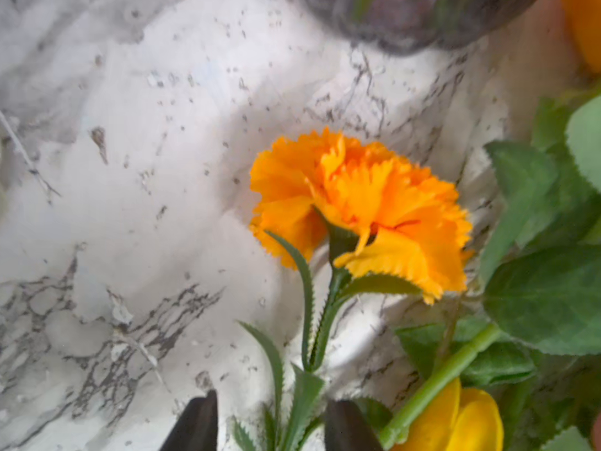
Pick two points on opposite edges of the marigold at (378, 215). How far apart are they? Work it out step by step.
Real span ≈ 6.8 cm
Edge pixels: (250, 184), (469, 238)
Span in the image = sqrt((469 - 250)^2 + (238 - 184)^2) = 226 px
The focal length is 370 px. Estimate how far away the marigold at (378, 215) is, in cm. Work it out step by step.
Distance = focal length * real span / span in the image = 370 * 6.8 / 226 = 11.1 cm
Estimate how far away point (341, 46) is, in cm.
15.0
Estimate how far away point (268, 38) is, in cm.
15.1
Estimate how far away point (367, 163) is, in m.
0.107
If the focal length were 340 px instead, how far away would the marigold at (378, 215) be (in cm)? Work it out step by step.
Distance = focal length * real span / span in the image = 340 * 6.8 / 226 = 10.2 cm
